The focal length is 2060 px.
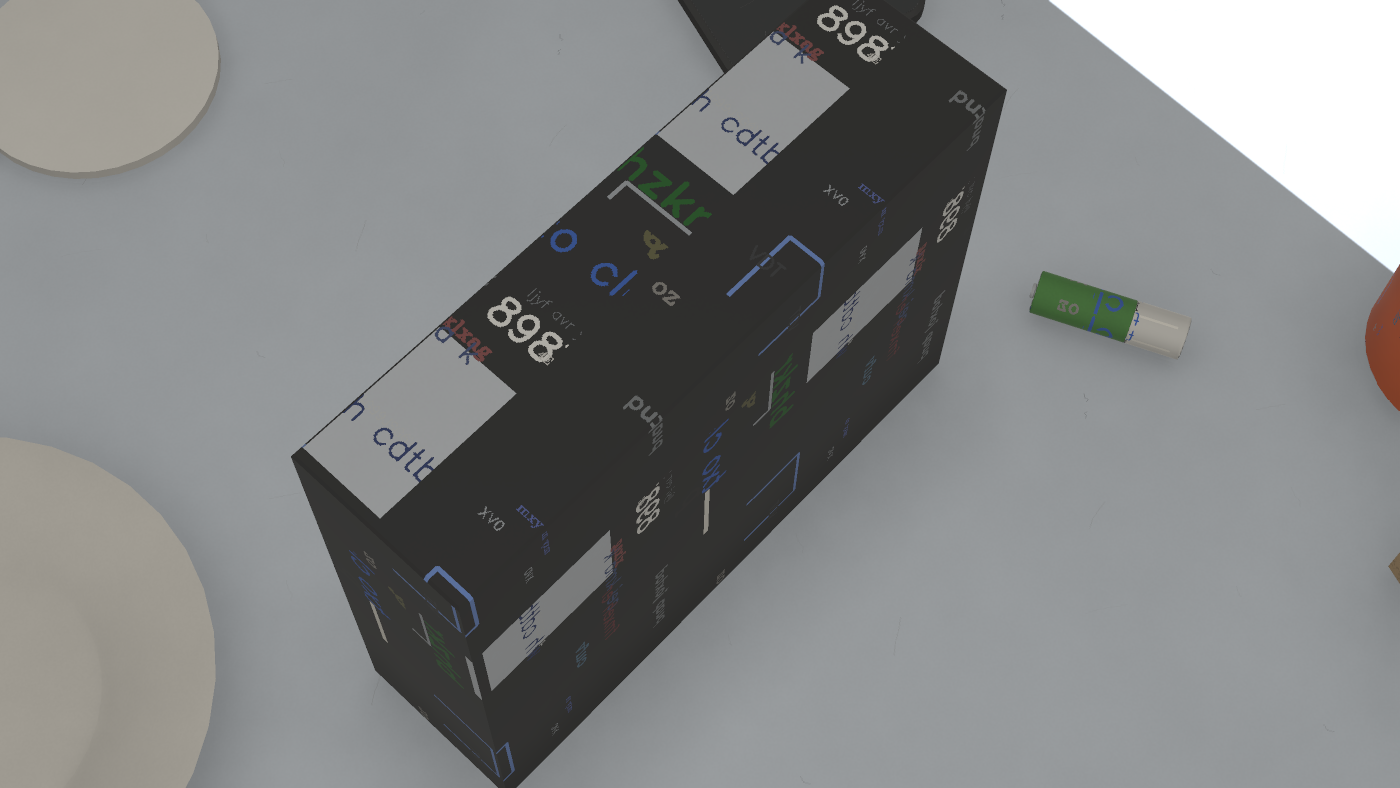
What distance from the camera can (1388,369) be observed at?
64.7cm

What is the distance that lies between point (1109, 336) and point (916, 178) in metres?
0.169

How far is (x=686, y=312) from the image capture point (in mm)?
497

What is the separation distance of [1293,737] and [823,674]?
0.460 ft

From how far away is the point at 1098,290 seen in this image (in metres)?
0.663

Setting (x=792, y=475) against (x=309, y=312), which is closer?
(x=792, y=475)

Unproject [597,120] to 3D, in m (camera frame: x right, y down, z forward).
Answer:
(-0.035, -0.094, 0.706)

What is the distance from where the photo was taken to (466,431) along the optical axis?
0.482 m

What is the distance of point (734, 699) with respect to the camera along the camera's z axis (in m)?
0.614

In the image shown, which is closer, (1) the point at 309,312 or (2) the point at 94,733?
(2) the point at 94,733

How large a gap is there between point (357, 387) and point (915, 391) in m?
0.179

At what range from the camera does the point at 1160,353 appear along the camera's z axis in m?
0.662

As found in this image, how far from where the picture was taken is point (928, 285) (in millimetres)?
593

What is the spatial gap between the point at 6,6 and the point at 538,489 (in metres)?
0.355

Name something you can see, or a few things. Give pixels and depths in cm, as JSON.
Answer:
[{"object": "box", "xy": [656, 379], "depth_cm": 48.9}]

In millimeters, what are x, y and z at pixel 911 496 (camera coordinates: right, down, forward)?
(66, 32, 644)

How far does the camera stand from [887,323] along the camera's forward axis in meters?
0.585

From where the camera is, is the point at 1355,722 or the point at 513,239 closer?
the point at 1355,722
